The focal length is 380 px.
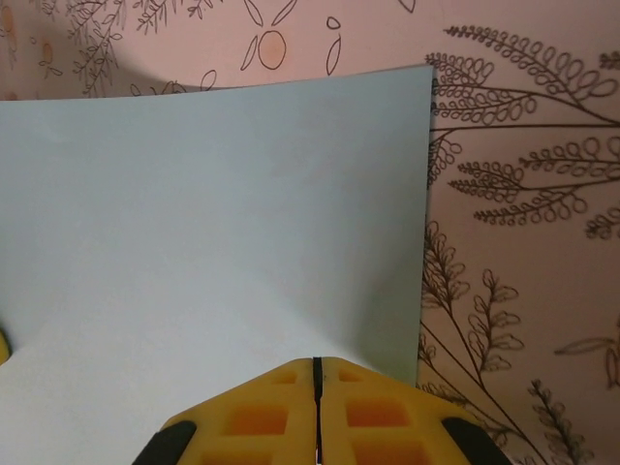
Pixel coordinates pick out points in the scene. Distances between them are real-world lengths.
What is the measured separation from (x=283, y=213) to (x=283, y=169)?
0.01 meters

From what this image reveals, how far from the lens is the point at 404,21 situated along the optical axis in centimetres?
7.4

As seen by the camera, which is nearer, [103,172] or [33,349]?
[103,172]

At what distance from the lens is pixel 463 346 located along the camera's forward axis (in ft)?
0.27

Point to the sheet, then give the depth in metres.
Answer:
(213, 223), 0.113 metres

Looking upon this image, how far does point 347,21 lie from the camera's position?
81 mm

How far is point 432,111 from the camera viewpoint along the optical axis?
75 millimetres

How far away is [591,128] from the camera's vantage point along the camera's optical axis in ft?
0.20

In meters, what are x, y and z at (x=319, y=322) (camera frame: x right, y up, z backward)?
(0.002, -0.025, -0.103)

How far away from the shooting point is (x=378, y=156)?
3.32 inches

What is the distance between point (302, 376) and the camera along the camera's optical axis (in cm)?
8.0

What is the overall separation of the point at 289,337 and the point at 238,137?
0.06m

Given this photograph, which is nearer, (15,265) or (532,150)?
(532,150)

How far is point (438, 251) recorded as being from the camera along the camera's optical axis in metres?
0.08

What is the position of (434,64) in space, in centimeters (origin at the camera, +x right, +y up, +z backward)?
(2.4, 3.3, -7.3)

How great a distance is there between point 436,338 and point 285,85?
0.07 m

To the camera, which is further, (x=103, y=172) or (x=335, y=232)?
(x=103, y=172)

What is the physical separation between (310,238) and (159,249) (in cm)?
5.5
